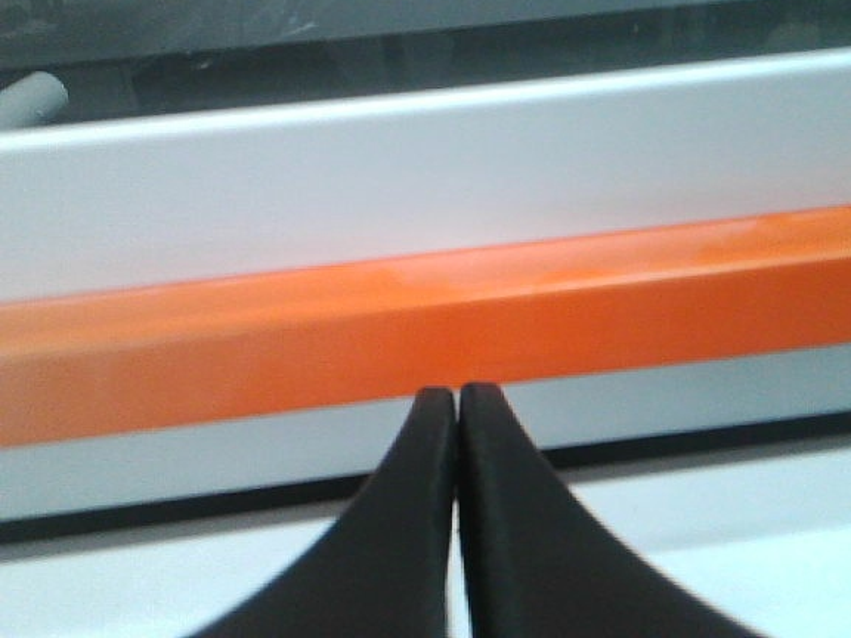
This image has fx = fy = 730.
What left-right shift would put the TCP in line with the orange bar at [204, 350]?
left by 5.0 cm
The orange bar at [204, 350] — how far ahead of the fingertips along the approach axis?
approx. 2.8 cm
